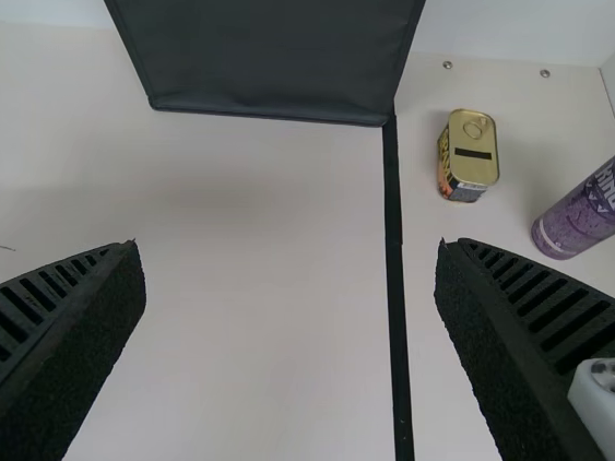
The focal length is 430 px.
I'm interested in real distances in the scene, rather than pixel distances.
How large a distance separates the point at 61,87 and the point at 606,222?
63.0 centimetres

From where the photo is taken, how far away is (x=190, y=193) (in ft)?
1.598

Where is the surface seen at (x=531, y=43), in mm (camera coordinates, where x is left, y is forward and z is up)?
(-311, 577, 260)

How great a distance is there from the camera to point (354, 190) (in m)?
0.499

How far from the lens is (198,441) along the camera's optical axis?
0.386 meters

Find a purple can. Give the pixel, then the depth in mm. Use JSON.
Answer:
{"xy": [598, 207], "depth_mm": 385}

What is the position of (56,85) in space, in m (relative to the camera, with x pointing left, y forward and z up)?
(0.315, 0.541, 0.182)

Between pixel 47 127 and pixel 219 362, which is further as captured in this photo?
pixel 47 127

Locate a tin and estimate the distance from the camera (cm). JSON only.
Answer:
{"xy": [469, 154], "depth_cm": 47.3}

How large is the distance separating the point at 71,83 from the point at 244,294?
357mm

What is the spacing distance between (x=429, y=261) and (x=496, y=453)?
19.4 cm

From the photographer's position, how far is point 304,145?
522 millimetres

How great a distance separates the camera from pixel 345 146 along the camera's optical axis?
52.4cm

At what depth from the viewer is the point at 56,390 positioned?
0.249 ft

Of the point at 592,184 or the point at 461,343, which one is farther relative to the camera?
the point at 592,184

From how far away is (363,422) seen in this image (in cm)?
39.8

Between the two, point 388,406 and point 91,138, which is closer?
point 388,406

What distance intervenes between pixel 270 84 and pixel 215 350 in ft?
0.967

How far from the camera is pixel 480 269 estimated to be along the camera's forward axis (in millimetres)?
97
